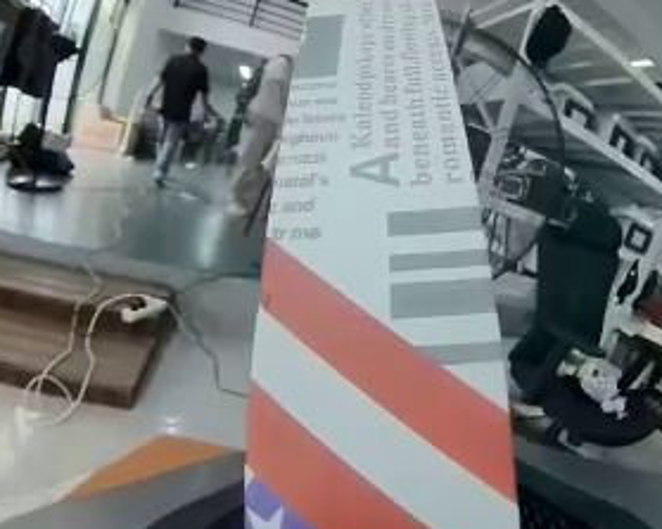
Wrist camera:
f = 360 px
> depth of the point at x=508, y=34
Approx. 4.5 ft.
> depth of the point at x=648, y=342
Approx. 3.7 ft.
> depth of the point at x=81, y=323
Approx. 4.5 ft.
